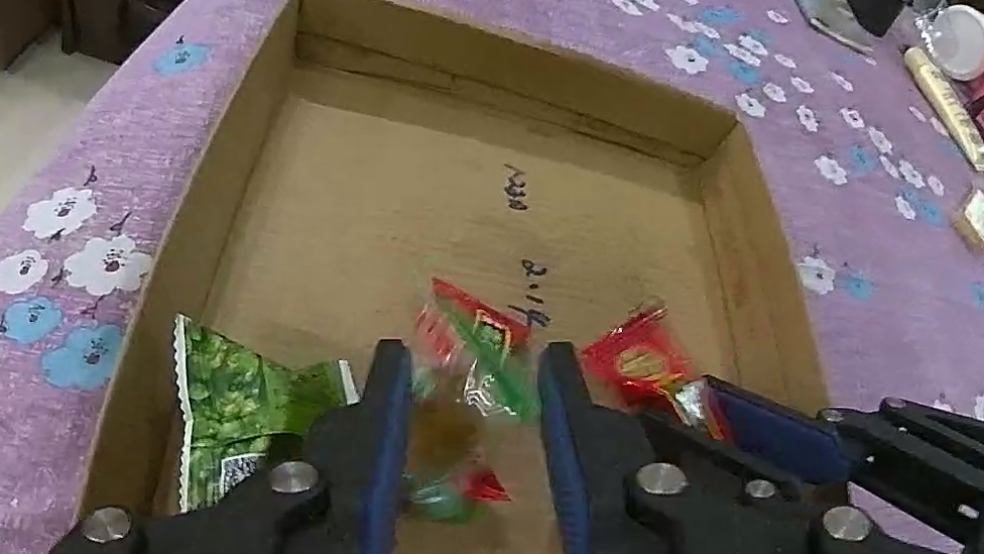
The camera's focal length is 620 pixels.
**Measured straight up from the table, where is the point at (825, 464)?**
4.8 centimetres

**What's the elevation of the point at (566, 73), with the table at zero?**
2.5 centimetres

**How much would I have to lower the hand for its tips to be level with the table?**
4.9 centimetres

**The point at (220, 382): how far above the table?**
3.1 centimetres

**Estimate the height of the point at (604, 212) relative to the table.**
0.0 centimetres

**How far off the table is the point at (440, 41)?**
2.2 centimetres

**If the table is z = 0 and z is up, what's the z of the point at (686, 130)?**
1.8 centimetres

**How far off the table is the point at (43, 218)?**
0.0 centimetres

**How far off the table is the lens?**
16.7 centimetres

